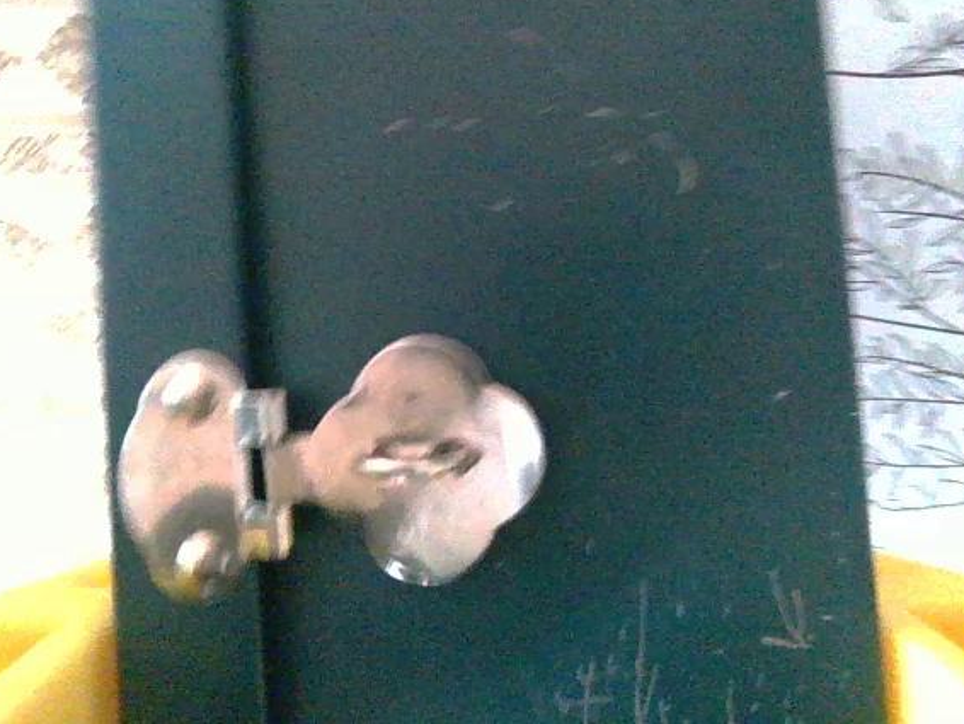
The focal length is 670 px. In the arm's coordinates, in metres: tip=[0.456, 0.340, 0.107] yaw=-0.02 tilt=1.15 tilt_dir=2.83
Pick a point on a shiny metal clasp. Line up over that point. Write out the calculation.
Shiny metal clasp: pixel (428, 450)
Going straight down, the gripper lands at: (895, 452)
Offset right in the picture ≈ 0.022 m (as if seen from straight overhead; perspective puts the point's pixel left of the landing spot)
Offset up in the picture ≈ 0.028 m
Picture right, in the arm's axes = (cos(yaw), sin(yaw)) = (cos(-0.02), sin(-0.02)) = (1.000, -0.020)
Picture up, in the arm's axes = (-sin(yaw), cos(yaw)) = (0.020, 1.000)
Move = offset right × picture right + offset up × picture up = 0.022 × (1.000, -0.020) + 0.028 × (0.020, 1.000) = (0.023, 0.028) m
Target = tip + move = (0.456, 0.340) + (0.023, 0.028) = (0.479, 0.368) m
Distance to move = √(0.023² + 0.028²) = 0.036 m
Lined up to begin with (within 0.02 m)? 0.036 ≥ 0.02, so no
